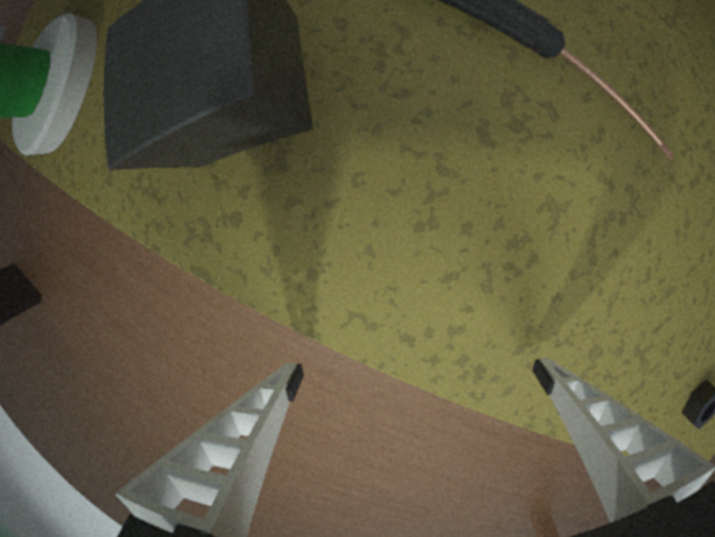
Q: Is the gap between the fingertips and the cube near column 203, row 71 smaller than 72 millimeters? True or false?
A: false
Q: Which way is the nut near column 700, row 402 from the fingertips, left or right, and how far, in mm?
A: Looks like 204 millimeters right.
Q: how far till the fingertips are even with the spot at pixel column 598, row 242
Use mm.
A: It's 10 millimeters.
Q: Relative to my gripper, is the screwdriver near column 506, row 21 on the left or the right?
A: Right, as far as I can tell.
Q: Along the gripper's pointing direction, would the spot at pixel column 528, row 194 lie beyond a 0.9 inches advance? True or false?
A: false
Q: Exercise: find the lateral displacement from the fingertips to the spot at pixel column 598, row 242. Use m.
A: Probably 0.076 meters right.
